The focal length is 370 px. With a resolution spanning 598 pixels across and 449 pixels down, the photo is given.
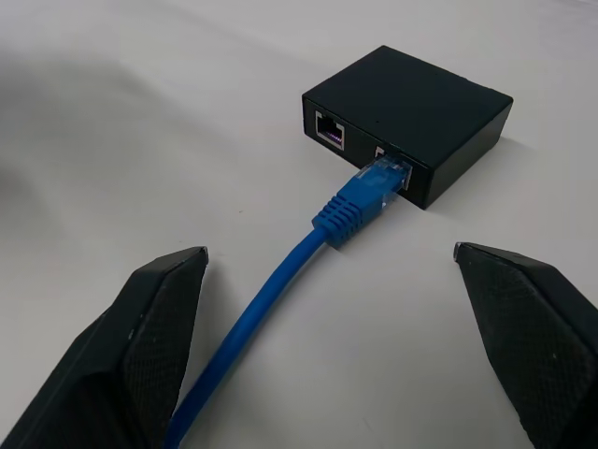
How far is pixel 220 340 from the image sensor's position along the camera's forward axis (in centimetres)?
9.5

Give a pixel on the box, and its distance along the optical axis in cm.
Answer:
[408, 121], 11.8 cm

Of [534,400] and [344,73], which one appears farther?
[344,73]

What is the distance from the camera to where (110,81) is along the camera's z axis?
0.579 feet

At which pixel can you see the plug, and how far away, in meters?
[369, 195], 0.108 meters

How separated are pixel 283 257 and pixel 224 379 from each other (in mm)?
37

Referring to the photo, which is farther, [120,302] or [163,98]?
[163,98]

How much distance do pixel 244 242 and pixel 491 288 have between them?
0.224 ft

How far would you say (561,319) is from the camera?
6.1 cm

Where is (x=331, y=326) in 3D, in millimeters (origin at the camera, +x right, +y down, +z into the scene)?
(10, 27, 96)

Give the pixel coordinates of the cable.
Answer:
(281,282)

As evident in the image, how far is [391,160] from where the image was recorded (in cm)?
11.5

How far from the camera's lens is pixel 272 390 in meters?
0.09

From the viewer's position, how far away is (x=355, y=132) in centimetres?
12.0

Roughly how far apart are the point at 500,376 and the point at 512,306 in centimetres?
1.6

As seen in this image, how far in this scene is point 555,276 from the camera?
70mm

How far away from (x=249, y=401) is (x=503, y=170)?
0.11m

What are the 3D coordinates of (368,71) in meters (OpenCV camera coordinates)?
(0.028, -0.057, 0.137)

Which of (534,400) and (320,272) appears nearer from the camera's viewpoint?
(534,400)

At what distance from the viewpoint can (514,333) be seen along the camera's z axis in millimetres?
73
